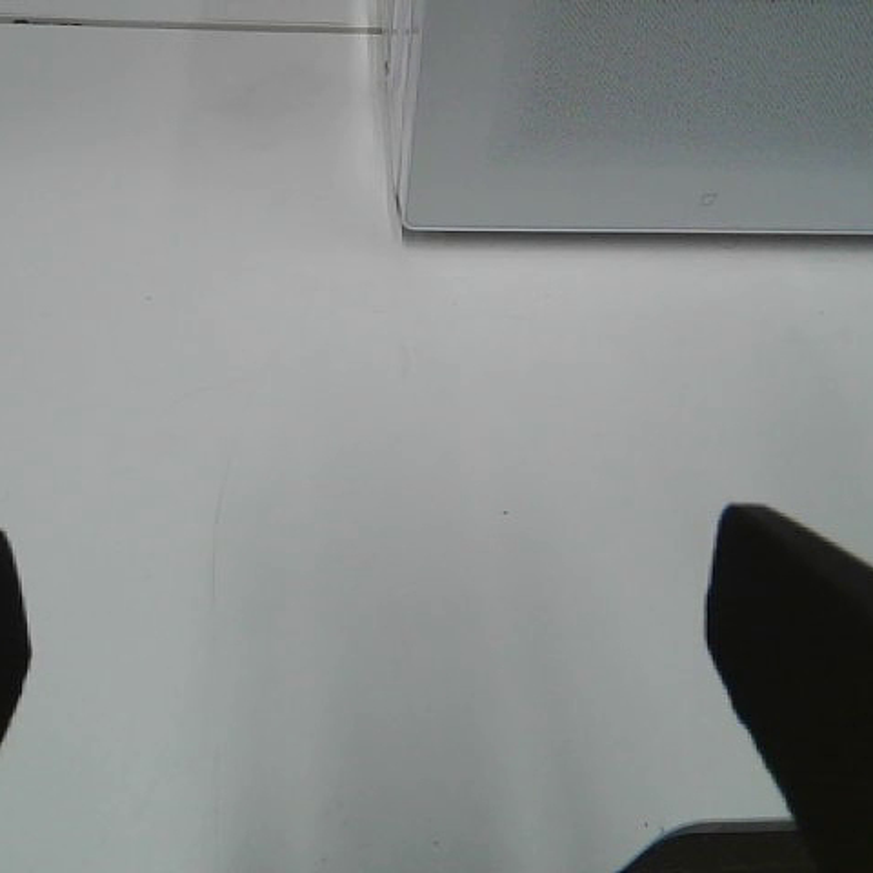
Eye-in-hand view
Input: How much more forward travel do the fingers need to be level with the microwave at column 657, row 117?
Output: 0.395 m
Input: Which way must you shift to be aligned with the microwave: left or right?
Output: right
